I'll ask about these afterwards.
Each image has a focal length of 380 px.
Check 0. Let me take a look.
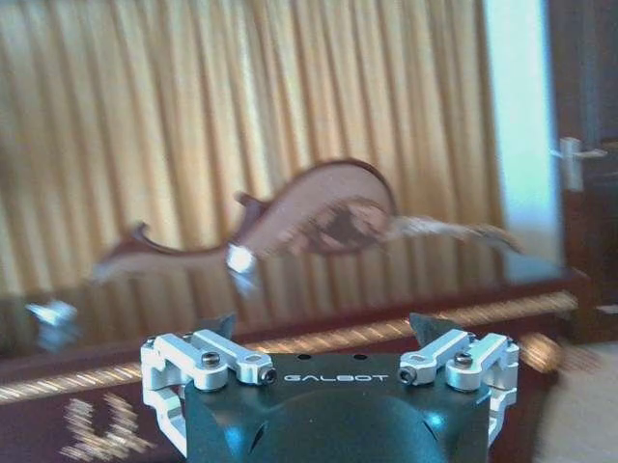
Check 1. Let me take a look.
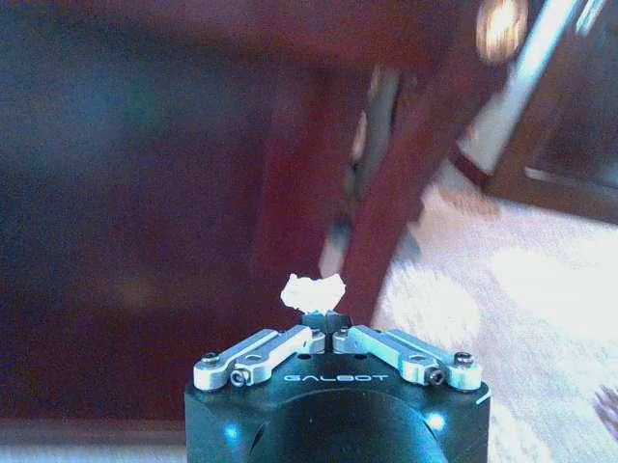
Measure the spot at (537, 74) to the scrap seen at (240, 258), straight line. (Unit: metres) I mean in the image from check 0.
It comes to 1.86 m.
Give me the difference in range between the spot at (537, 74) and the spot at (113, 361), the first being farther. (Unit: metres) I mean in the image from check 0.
Roughly 1.40 m.
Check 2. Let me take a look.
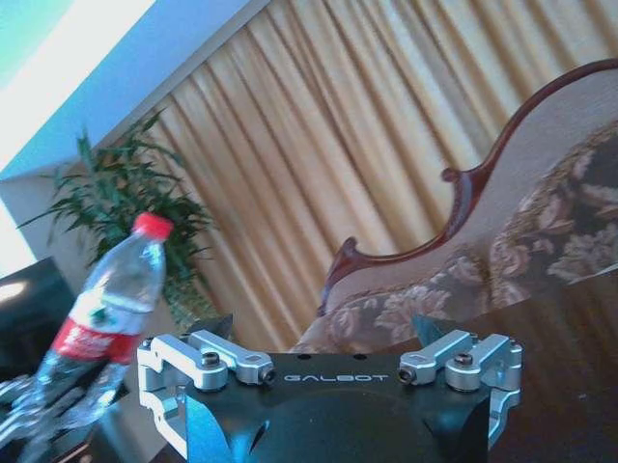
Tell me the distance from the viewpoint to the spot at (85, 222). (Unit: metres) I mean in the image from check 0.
Depth: 2.48 m.
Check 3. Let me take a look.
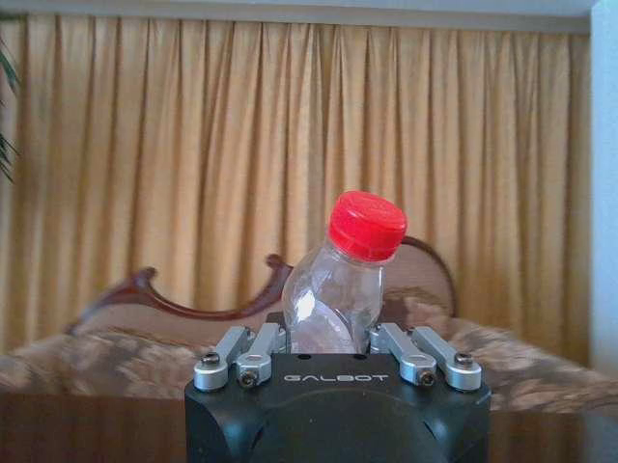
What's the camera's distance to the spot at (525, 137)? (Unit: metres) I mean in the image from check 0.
About 2.00 m from the camera.
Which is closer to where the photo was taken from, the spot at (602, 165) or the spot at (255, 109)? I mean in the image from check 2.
The spot at (602, 165) is closer.
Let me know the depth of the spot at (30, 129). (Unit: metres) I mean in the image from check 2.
Approximately 2.13 m.
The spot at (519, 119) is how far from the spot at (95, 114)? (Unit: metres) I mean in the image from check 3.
approx 2.55 m
